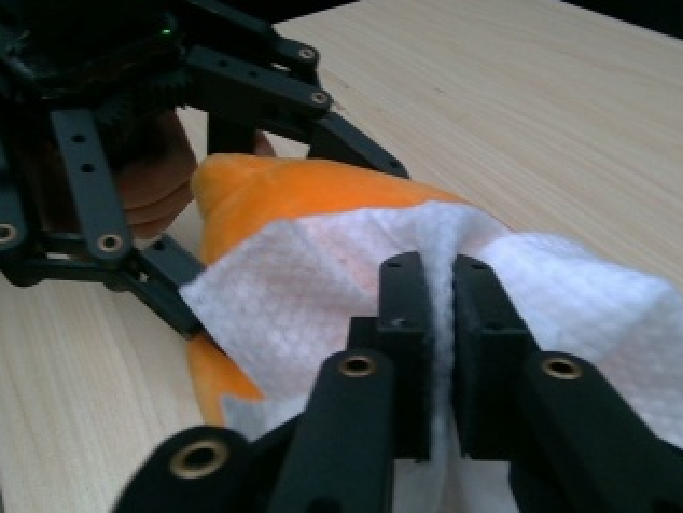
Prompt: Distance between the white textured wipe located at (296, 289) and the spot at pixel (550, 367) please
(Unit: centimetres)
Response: 5.8 centimetres.

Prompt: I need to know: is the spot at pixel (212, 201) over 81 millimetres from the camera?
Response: Yes.

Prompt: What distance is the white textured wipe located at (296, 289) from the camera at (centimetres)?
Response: 10.5 centimetres.

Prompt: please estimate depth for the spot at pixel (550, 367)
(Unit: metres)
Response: 0.064 metres.

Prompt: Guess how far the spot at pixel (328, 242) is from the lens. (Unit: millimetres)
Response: 107 millimetres.

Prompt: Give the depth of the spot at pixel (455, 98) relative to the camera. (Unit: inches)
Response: 14.8 inches.

